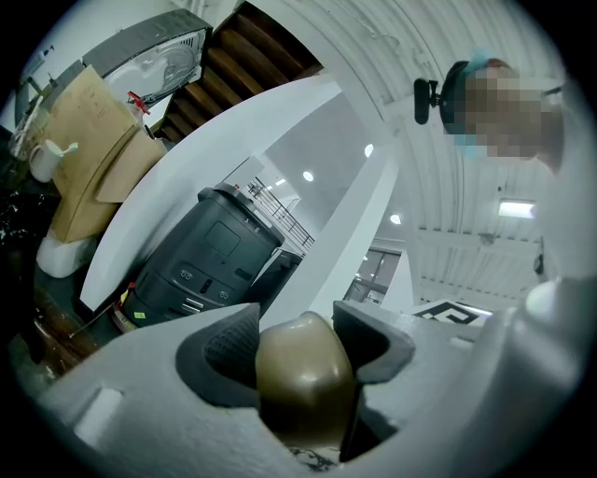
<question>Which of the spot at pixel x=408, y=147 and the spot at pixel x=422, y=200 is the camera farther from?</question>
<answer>The spot at pixel x=422, y=200, I'd say.</answer>
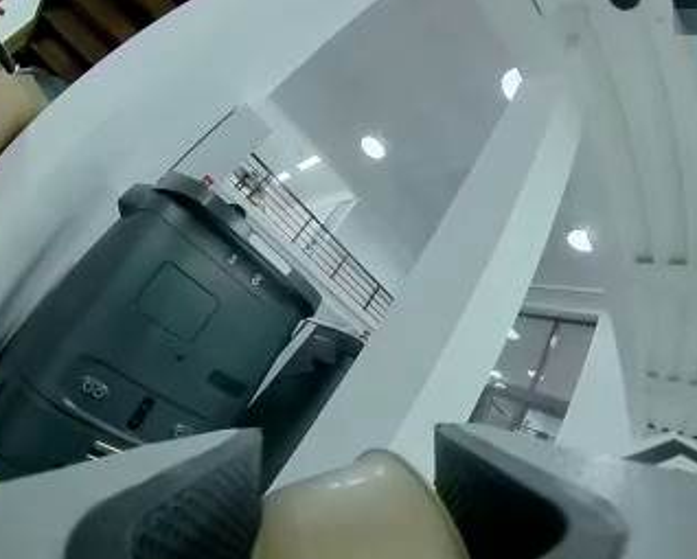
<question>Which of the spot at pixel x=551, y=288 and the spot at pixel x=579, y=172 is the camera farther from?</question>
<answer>The spot at pixel x=551, y=288, I'd say.</answer>
